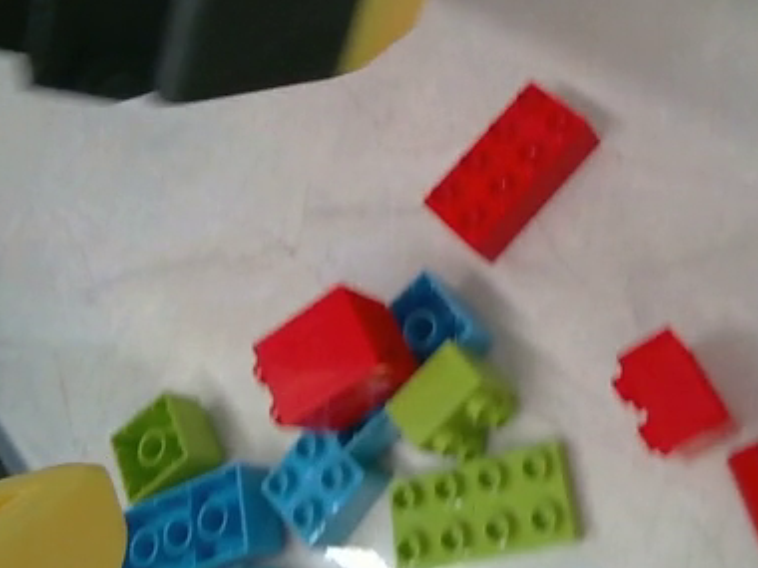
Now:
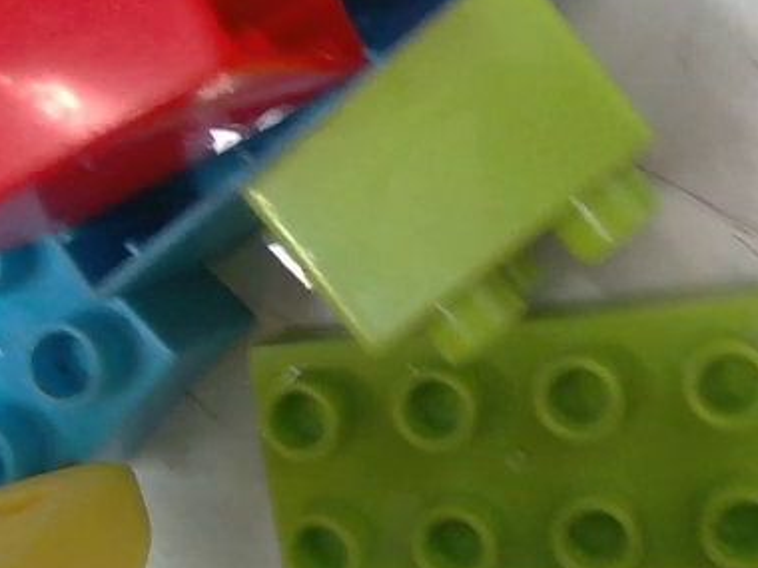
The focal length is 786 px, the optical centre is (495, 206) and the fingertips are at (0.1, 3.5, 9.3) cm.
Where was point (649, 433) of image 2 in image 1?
[510, 490]
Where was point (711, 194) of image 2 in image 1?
[539, 412]
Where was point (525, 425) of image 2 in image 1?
[472, 492]
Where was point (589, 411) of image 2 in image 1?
[490, 483]
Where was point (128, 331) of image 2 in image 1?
[350, 468]
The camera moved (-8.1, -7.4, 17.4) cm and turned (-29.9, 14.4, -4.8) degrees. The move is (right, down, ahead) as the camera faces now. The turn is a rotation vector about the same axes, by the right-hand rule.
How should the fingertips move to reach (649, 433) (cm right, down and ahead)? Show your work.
Match in image 1: (510, 490)
Lens distortion: small
With the camera's turn undone = (510, 490) rotated by (29.9, -14.4, 4.8) degrees = (302, 59)
Shift in y = 59 − 433 = -374 px
Pixels from centre = 59 − 206 = -147 px
Depth = (focal length × move down − pixels from centre × move ahead) ÷ shift = (786 × (-7.4) − (-147) × 17.4) ÷ (-374) = (-5816.4 − (-2557.8)) ÷ (-374) = -3258.6 ÷ (-374) = 8.7 cm
Right of the camera = (x − centre x) × depth ÷ focal length = (649 − 495) × 8.7 ÷ 786 = 1.7 cm
Down from the camera = (y − centre y) × depth ÷ focal length = (433 − 206) × 8.7 ÷ 786 = 2.5 cm
From the fingertips = (right, down, depth) − fingertips = (1.7, 2.5, 8.7) − (0.1, 3.5, 9.3) = (1.6, -1.0, -0.6) cm
Between the fingers? maybe
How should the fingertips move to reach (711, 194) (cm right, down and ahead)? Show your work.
Match in image 1: (539, 412)
Lens distortion: small
With the camera's turn undone = (539, 412) rotated by (29.9, -14.4, 4.8) degrees = (335, -15)
Shift in x = 335 − 711 = -376 px
Pixels from centre = 335 − 495 = -160 px
Depth = (focal length × move right − pixels from centre × move ahead) ÷ shift = (786 × (-8.1) − (-160) × 17.4) ÷ (-376) = (-6366.6 − (-2784)) ÷ (-376) = -3582.6 ÷ (-376) = 9.5 cm
Right of the camera = (x − centre x) × depth ÷ focal length = (711 − 495) × 9.5 ÷ 786 = 2.6 cm
Down from the camera = (y − centre y) × depth ÷ focal length = (194 − 206) × 9.5 ÷ 786 = -0.1 cm
From the fingertips = (right, down, depth) − fingertips = (2.6, -0.1, 9.5) − (0.1, 3.5, 9.3) = (2.5, -3.6, 0.2) cm
Between the fingers? no
